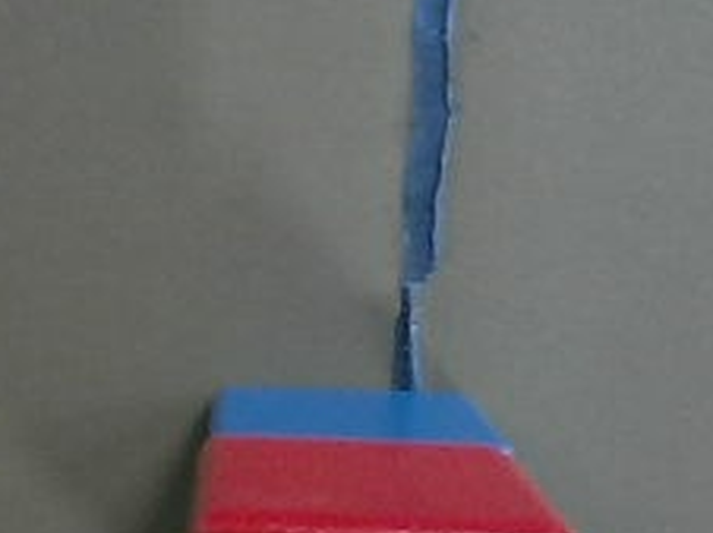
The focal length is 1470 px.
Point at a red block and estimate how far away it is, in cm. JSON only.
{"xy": [294, 518], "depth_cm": 19.3}
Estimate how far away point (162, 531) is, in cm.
28.6
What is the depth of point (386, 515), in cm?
19.5
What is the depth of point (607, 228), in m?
0.29
